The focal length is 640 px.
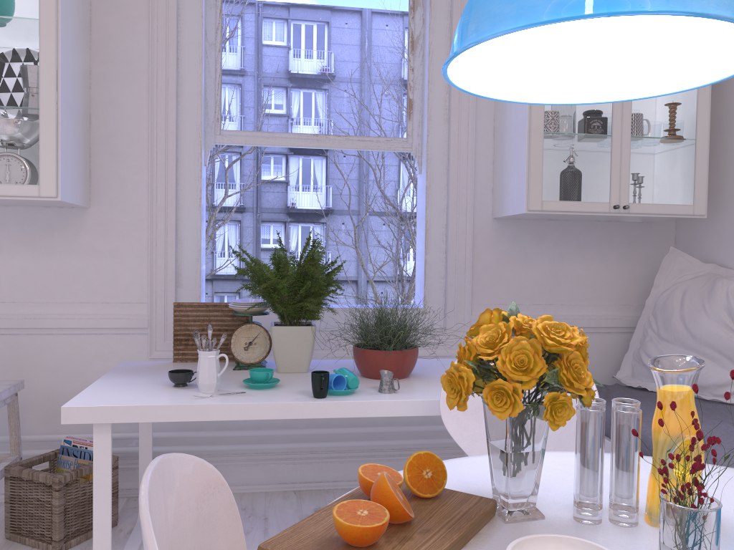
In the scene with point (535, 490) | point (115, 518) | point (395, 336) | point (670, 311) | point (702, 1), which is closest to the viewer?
point (702, 1)

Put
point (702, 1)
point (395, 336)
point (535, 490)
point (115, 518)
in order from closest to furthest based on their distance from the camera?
1. point (702, 1)
2. point (535, 490)
3. point (395, 336)
4. point (115, 518)

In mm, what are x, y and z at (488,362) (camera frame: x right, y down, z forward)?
(201, 145, 1050)

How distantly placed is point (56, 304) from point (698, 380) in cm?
270

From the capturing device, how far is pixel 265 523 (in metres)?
2.48

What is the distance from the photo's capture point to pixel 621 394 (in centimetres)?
265

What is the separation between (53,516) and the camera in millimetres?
2198

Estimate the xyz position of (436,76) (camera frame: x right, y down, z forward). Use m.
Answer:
(0.32, -0.92, 2.96)

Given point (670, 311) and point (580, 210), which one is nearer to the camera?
point (580, 210)

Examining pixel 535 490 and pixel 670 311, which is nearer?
pixel 535 490

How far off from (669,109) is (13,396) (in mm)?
2905

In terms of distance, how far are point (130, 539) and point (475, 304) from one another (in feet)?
5.70

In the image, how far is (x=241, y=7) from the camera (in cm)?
293

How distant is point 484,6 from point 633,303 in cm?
240

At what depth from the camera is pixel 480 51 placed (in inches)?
53.7

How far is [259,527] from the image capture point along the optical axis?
8.01 feet

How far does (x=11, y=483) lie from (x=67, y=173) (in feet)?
3.79

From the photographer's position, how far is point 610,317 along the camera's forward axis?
3079mm

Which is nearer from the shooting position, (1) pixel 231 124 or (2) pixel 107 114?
(2) pixel 107 114

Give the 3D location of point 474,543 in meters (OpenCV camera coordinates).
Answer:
(0.16, 0.40, 0.95)

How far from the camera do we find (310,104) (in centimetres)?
299

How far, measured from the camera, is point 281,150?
613cm

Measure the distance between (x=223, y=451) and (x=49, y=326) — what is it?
916 millimetres
